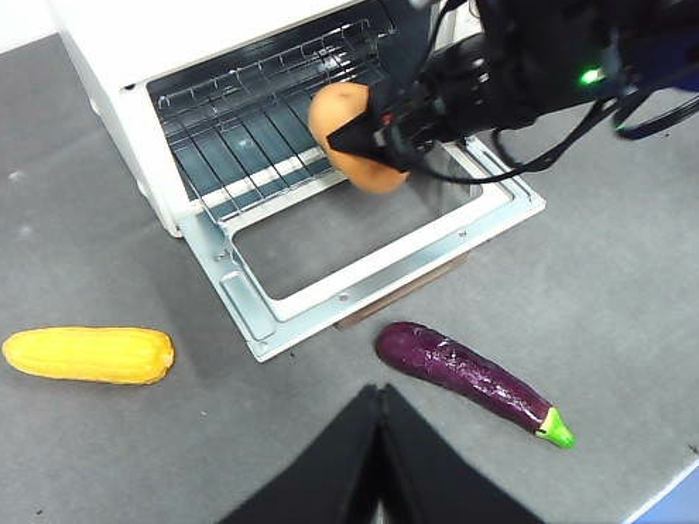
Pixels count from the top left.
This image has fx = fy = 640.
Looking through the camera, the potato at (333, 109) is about 49.9 centimetres away.
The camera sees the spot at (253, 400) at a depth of 52.7 centimetres.
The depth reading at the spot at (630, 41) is 33.6 centimetres.
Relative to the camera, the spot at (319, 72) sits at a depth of 69.2 centimetres.
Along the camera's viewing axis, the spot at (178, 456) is 50.4 centimetres out.
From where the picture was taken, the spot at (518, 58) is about 36.2 centimetres away.
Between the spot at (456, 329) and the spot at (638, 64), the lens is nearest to the spot at (638, 64).
